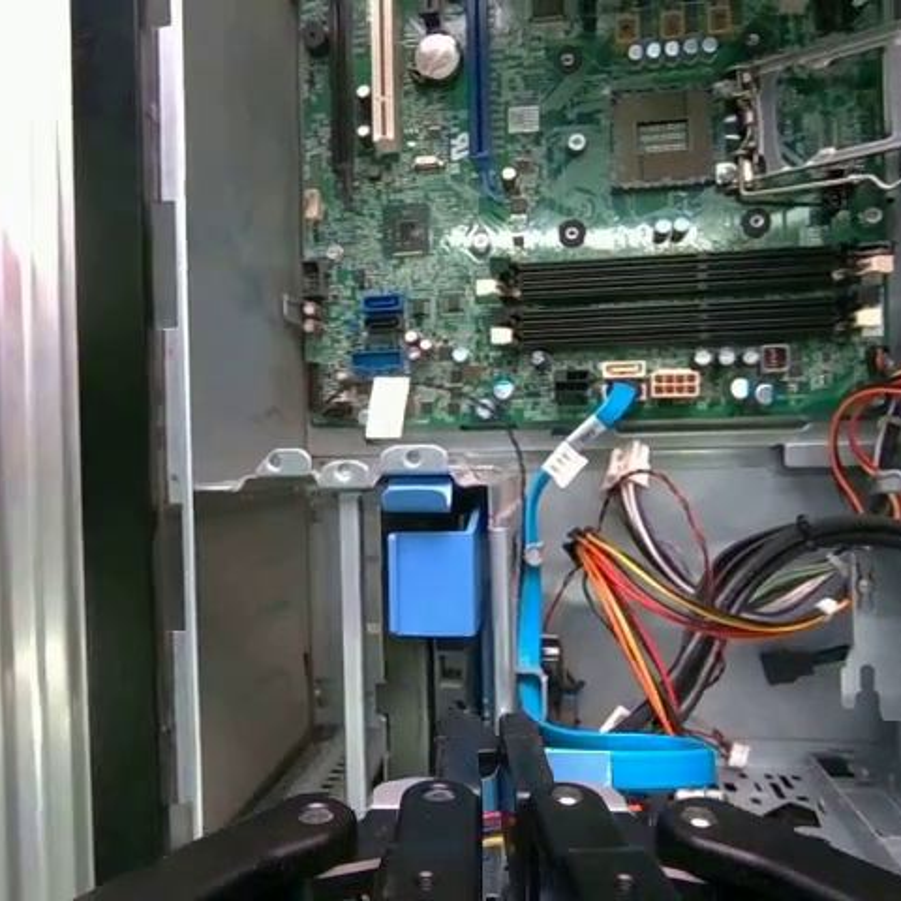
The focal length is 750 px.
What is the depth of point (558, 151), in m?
0.319
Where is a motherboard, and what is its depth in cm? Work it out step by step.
Position in the image: (543, 214)
Edges: (303, 213), (888, 213)
Size in pixels = 888 - 303 = 585 px
Real size ≈ 24.5 cm
Distance from the camera = focal length · real size / size in pixels = 750 · 24.5 / 585 = 31.4 cm
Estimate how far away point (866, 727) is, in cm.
31.2
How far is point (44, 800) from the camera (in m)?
0.385
